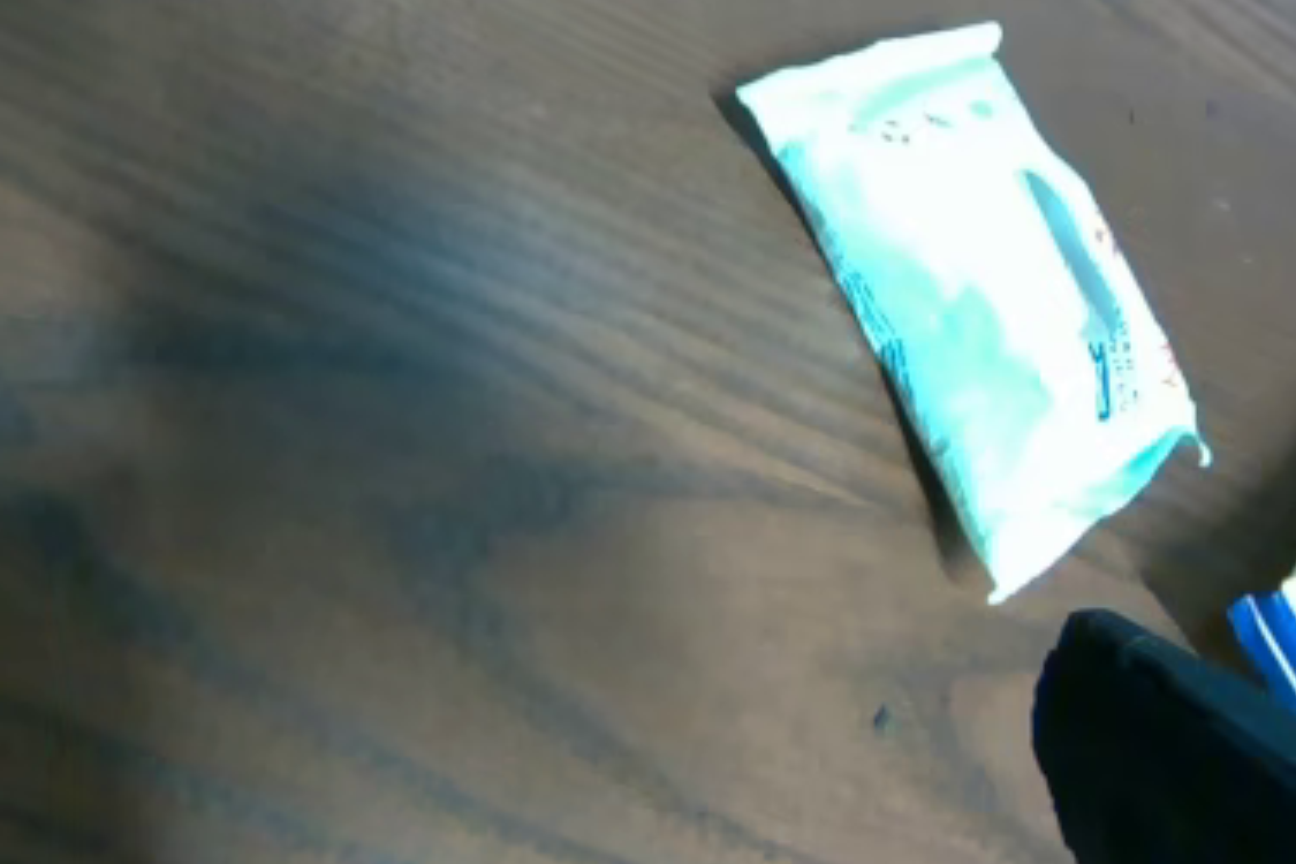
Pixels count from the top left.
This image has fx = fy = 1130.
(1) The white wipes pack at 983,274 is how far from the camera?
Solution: about 24.4 centimeters
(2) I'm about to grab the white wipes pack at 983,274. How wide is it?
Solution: about 6.0 centimeters
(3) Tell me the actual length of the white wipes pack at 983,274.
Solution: about 11.9 centimeters
